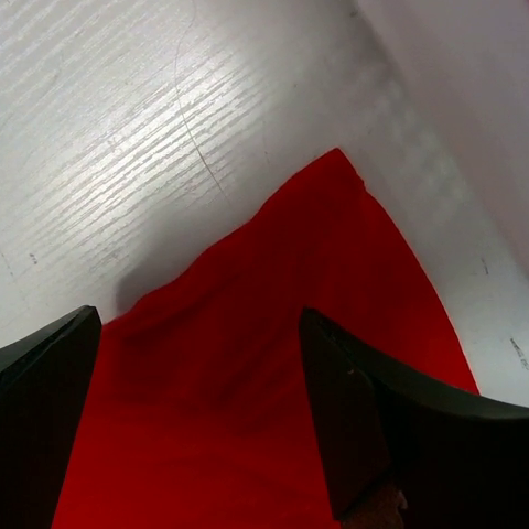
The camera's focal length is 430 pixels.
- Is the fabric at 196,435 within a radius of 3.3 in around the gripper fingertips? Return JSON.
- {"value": true}
